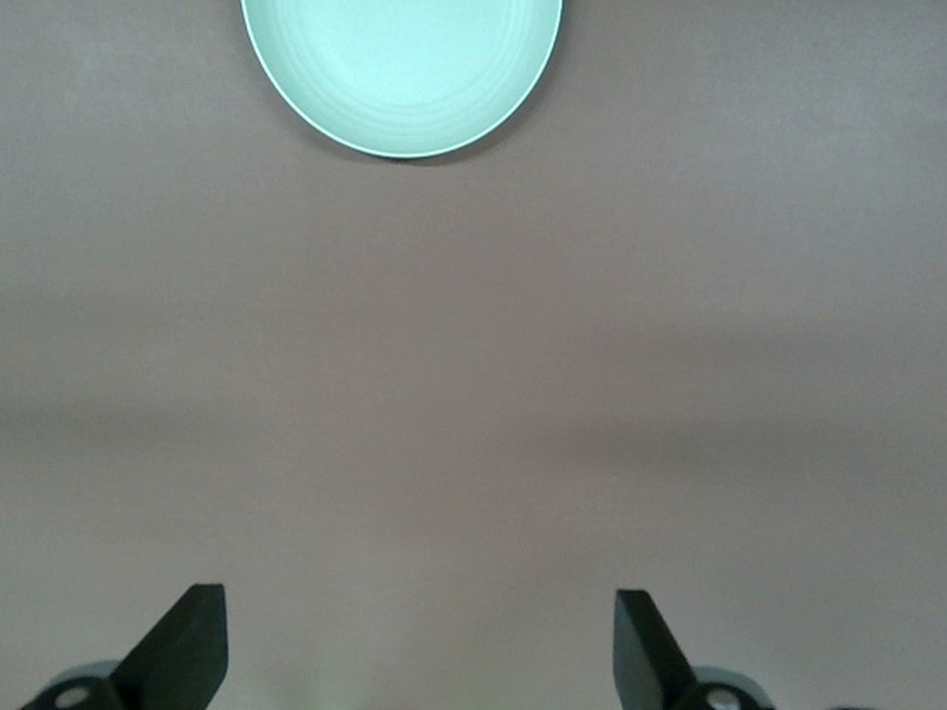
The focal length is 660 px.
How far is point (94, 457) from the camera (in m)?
0.577
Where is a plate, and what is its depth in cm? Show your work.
Position in the image: (402, 53)
Opposite edges: (258, 55), (549, 55)
Apparent size = 549 - 258 = 291 px
Physical size ≈ 20.9 cm
Distance from the camera = focal length * physical size / apparent size = 660 * 20.9 / 291 = 47.4 cm
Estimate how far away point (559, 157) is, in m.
0.515
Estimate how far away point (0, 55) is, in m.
0.486
